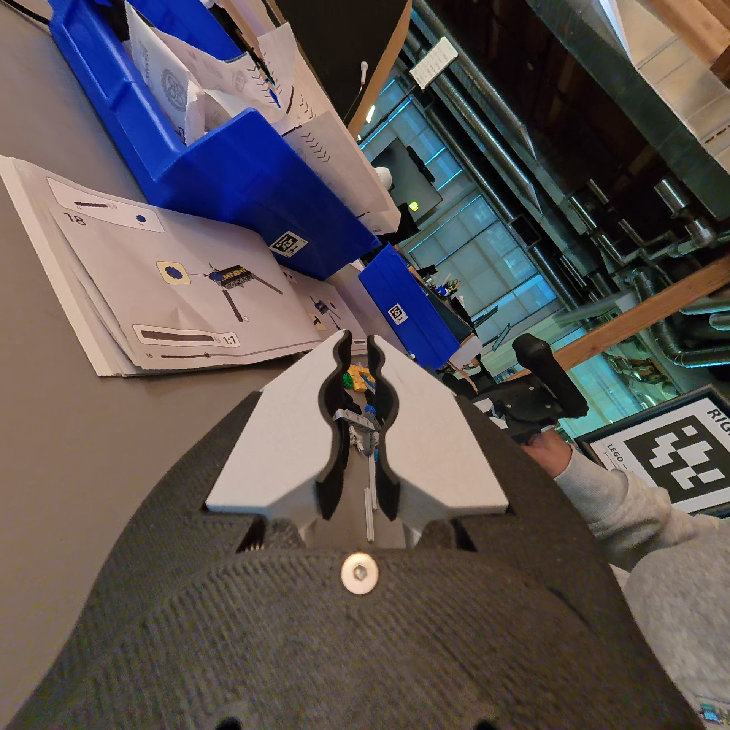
How far into the scene is point (x=370, y=45), counting from the camera?
Answer: roughly 0.427 metres
Which is at less depth: point (x=595, y=183) or point (x=37, y=430)?
Answer: point (x=37, y=430)
Need depth of point (x=217, y=605) from the camera.
Answer: roughly 0.046 metres
Work out how far point (x=310, y=159) is from the camera's viewpoint.
Answer: roughly 0.249 metres
Work out how far point (x=405, y=294) is from the camera's viewpoint.
Answer: roughly 0.676 metres
Estimate the real-world distance between point (x=370, y=45) and point (x=549, y=463).
Answer: roughly 0.606 metres
What's the distance from my viewpoint to point (x=549, y=463)?
Answer: roughly 0.367 metres
Tell me how far it is between point (x=310, y=159) and point (x=217, y=605).
Answer: roughly 0.287 metres
